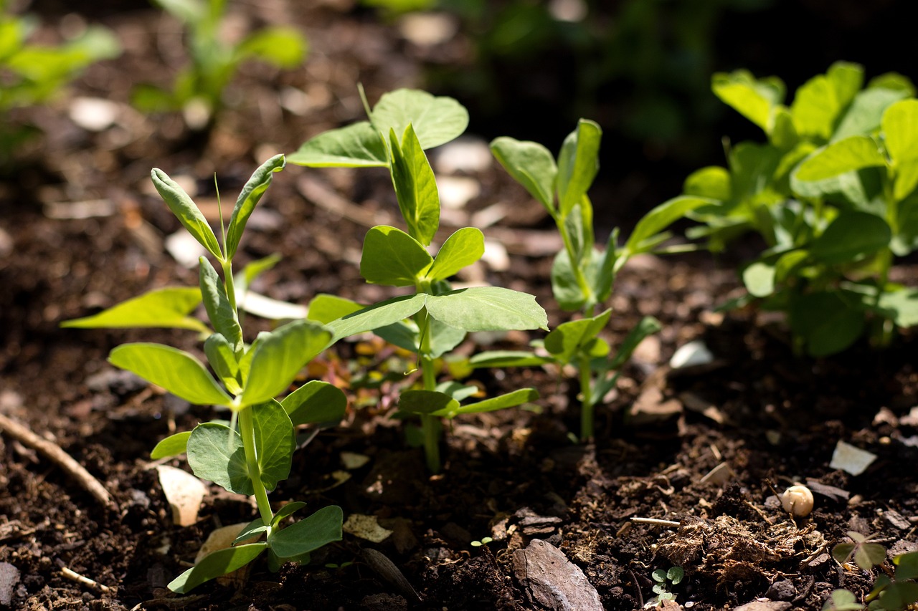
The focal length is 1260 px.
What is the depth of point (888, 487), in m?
0.394
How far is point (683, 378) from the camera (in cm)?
44.5
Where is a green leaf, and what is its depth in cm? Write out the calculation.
Pixel: (149, 311)
Edges: (61, 324), (200, 302)
Apparent size = sqrt((200 - 61)^2 + (324 - 302)^2) = 141 px
Actual size: about 4.5 cm
Distance from the camera = focal length * actual size / apparent size = 1260 * 4.5 / 141 = 40.2 cm
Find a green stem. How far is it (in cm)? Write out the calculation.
Pixel: (253, 463)
Edges: (242, 408), (267, 525)
Apparent size = sqrt((267 - 242)^2 + (525 - 408)^2) = 120 px
Actual size: about 3.3 cm
Distance from the camera = focal length * actual size / apparent size = 1260 * 3.3 / 120 = 34.6 cm
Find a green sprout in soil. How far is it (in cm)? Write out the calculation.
Pixel: (233, 386)
Edges: (160, 170), (277, 566)
Apparent size = sqrt((277 - 160)^2 + (566 - 170)^2) = 413 px
Actual size: about 11.4 cm
Distance from the camera = focal length * actual size / apparent size = 1260 * 11.4 / 413 = 34.8 cm
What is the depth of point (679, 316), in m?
0.489
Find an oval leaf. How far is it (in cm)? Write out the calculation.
Pixel: (171, 372)
Edges: (115, 348), (232, 399)
Apparent size = sqrt((232 - 115)^2 + (399 - 348)^2) = 128 px
Actual size: about 3.3 cm
Distance from the camera = focal length * actual size / apparent size = 1260 * 3.3 / 128 = 32.5 cm
